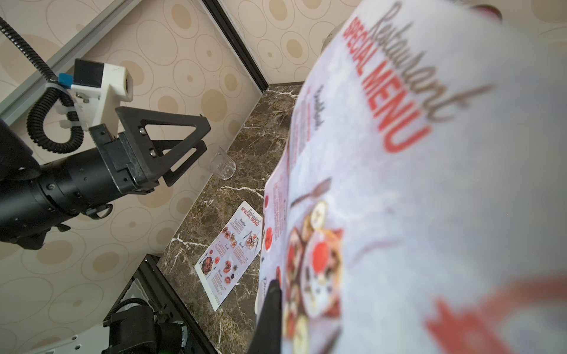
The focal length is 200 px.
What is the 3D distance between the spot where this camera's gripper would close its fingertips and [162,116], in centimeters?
19.2

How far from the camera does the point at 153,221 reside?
648 mm

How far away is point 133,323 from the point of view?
1.163ft

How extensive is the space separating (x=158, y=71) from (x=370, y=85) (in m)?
0.69

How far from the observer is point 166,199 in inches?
26.27

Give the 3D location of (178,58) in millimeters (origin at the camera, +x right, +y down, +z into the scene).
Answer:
(-321, -337, 610)

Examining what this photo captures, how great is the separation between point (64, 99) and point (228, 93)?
59.6cm

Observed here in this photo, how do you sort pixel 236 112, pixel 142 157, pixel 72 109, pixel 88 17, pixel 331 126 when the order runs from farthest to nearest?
pixel 236 112
pixel 88 17
pixel 72 109
pixel 142 157
pixel 331 126

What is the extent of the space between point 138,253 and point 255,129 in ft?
1.75

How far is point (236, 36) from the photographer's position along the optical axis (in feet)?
2.32

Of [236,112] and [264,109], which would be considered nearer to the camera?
[264,109]

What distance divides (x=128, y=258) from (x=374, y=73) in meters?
0.80

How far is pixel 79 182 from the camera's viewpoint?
195 millimetres

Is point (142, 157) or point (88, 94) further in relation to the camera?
point (88, 94)

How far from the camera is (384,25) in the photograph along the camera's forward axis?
0.216 feet

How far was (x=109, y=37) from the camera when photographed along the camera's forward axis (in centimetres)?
48.7

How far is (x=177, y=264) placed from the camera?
56.7 cm

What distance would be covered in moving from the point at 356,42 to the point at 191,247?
0.62 meters

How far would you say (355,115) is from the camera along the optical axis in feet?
0.21

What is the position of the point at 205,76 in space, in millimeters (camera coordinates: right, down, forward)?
(-265, -319, 684)

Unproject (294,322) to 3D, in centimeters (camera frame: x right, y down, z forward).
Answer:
(0.4, 4.6, 6.7)

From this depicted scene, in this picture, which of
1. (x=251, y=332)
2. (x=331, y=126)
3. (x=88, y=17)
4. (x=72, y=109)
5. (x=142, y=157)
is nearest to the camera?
(x=331, y=126)

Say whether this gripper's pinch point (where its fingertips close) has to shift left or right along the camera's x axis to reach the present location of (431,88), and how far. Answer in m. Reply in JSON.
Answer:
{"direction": "right", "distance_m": 0.036}

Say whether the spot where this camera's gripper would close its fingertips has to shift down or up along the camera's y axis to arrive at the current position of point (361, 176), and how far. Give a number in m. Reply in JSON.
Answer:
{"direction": "up", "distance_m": 0.050}

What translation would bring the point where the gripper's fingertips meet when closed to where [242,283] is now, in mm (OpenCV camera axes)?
(-90, 172, 343)

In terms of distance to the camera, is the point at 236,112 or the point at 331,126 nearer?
the point at 331,126

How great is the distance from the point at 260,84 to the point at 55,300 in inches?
34.74
